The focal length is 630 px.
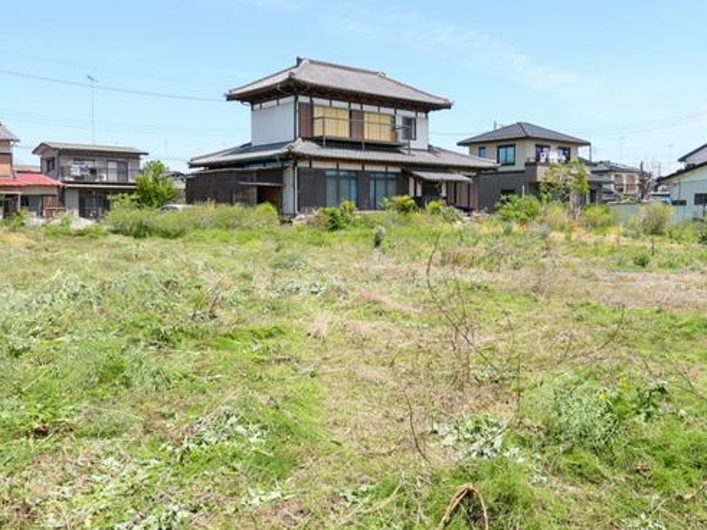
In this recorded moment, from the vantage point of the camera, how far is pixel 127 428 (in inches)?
165

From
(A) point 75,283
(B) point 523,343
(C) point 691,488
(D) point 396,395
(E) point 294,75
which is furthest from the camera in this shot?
(E) point 294,75

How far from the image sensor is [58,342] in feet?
19.4

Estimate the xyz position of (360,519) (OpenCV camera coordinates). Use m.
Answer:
(0.04, 1.23, 3.12)

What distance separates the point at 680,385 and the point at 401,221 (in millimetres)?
16322

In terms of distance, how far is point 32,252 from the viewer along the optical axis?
44.6 ft

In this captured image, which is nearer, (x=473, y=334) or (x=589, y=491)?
(x=589, y=491)

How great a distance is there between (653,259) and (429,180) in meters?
13.7

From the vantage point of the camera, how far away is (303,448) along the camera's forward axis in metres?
3.85

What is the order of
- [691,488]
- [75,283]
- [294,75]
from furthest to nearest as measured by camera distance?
1. [294,75]
2. [75,283]
3. [691,488]

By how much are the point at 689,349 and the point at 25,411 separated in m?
5.64

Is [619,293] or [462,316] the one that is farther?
[619,293]

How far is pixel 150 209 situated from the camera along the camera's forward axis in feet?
67.6

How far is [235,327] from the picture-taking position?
6.52m

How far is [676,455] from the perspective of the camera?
11.8 feet

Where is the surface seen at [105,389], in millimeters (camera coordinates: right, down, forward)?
(-1815, 909, 4828)

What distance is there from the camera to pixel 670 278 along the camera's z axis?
10.9m

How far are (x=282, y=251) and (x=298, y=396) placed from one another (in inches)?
363

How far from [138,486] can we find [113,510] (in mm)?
238

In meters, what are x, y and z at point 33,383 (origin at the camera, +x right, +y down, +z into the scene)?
(-2.34, 0.86, 4.84)

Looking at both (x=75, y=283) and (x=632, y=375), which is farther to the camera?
(x=75, y=283)

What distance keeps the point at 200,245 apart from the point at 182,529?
12.9m

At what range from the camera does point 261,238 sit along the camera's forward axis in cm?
1707
